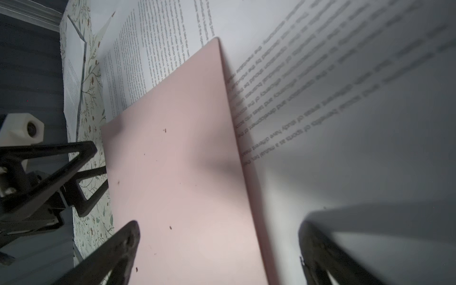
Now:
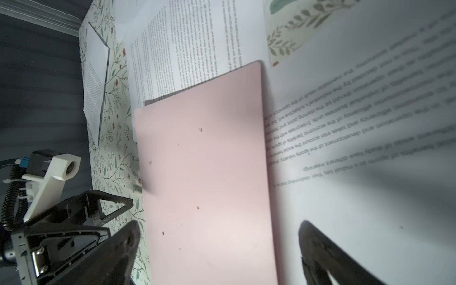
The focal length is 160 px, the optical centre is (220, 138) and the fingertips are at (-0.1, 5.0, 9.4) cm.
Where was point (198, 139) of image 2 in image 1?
[166, 142]
